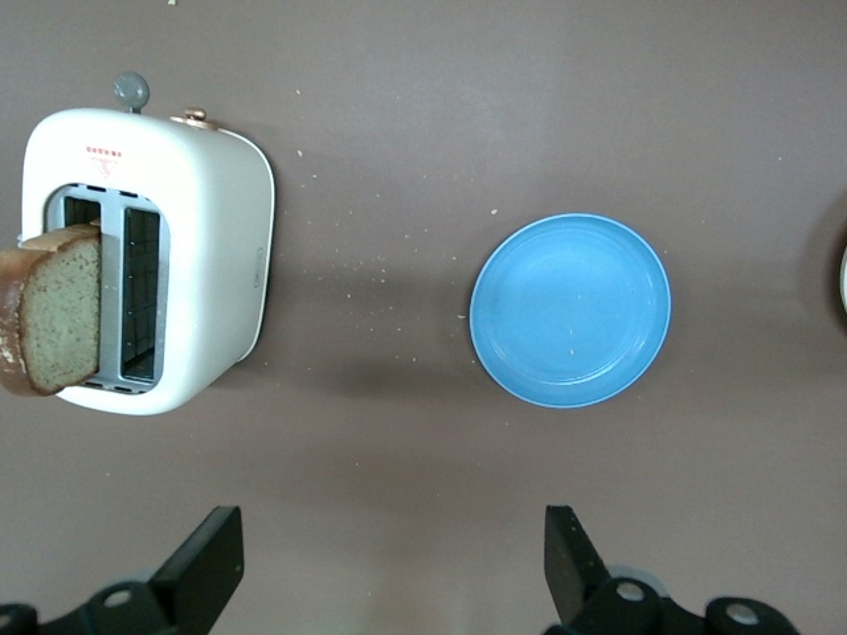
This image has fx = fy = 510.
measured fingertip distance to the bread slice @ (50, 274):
0.29 m
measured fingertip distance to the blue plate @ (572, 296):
0.40 m
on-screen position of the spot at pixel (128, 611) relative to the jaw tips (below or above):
below
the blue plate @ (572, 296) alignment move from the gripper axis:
right 0.16 m; up 0.06 m
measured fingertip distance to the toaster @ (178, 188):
0.29 m
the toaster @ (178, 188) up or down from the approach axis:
up
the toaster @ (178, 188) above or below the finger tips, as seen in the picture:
above
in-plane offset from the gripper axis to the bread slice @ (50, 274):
left 0.23 m; up 0.08 m
